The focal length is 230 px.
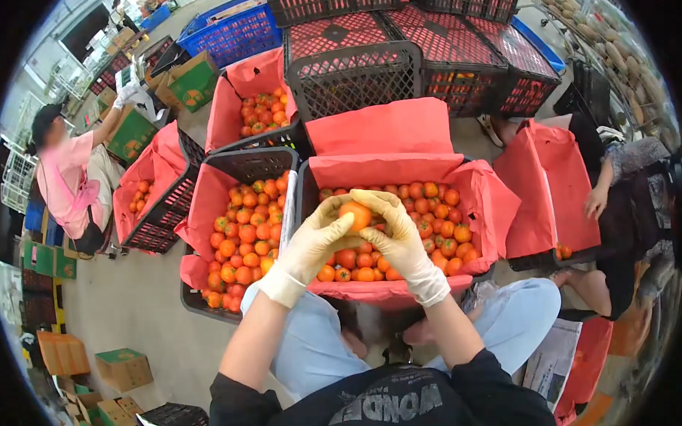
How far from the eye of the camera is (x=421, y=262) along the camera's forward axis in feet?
1.032

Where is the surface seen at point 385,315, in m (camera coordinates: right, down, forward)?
(0.143, 0.331, 0.685)

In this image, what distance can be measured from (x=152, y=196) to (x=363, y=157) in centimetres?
98.3

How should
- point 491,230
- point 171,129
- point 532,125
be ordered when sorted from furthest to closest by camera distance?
point 171,129 → point 532,125 → point 491,230

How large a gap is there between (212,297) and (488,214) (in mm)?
802

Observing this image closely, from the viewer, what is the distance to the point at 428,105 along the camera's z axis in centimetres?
57.2

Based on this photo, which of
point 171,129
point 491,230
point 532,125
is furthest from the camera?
point 171,129

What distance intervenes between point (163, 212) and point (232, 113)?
482 mm

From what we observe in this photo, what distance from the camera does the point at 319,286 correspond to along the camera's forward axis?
1.634ft

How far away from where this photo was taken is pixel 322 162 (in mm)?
594

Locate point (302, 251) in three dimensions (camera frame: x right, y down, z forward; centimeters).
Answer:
(-4.8, 4.8, 28.5)

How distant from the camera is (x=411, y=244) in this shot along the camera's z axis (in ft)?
1.005

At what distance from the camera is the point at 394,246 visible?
0.308 m

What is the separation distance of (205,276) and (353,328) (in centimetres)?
52.7

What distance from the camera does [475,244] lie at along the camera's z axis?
0.542 meters

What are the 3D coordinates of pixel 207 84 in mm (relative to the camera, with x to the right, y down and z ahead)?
(-767, -747, 1019)

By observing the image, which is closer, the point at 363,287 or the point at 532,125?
the point at 363,287

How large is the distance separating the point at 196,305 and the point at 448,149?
0.908 m

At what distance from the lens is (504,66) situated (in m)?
0.474

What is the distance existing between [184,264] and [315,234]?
0.500 m

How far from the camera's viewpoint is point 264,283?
0.954 ft

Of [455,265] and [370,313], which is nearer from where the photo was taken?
[455,265]

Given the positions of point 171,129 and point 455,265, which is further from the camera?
point 171,129
